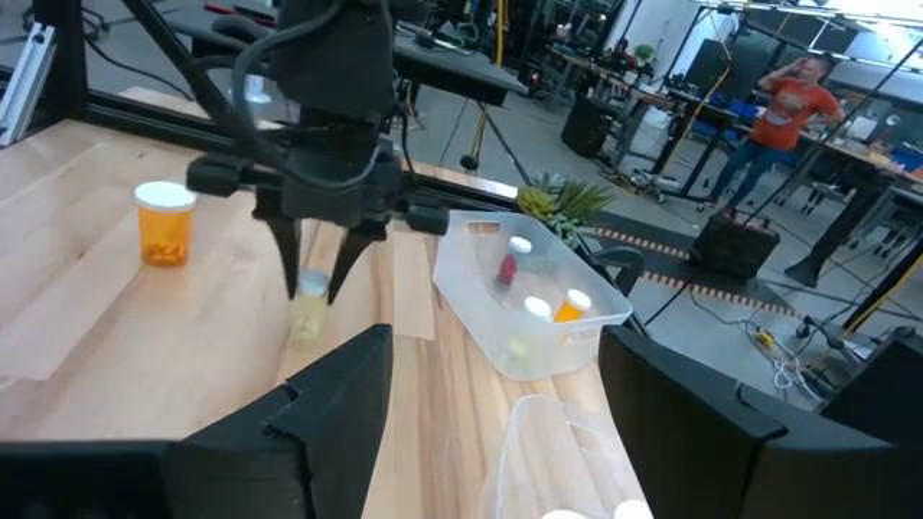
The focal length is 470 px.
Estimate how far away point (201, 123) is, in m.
0.650
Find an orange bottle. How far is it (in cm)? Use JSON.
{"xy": [166, 221], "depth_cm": 39.6}
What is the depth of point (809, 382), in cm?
259.4
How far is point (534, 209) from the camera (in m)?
0.673
